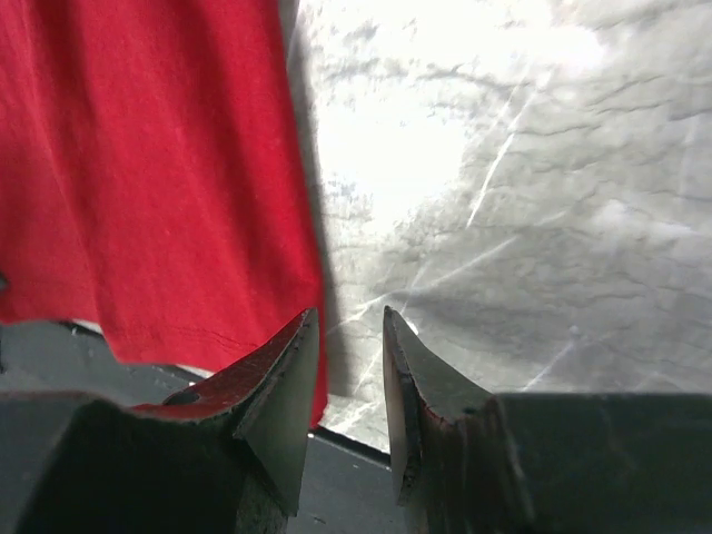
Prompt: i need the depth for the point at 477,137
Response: About 12.8 cm

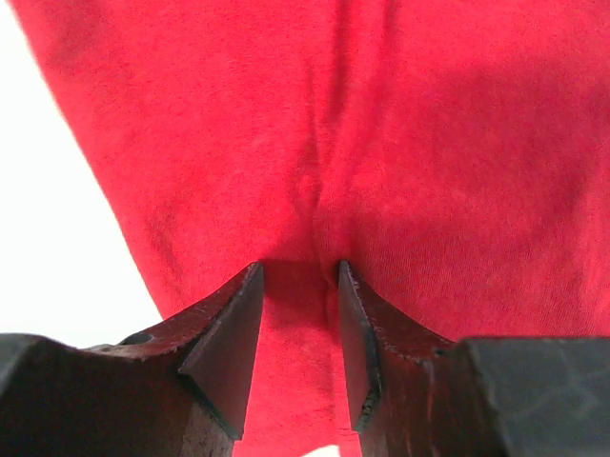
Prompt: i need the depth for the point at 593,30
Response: About 11.3 cm

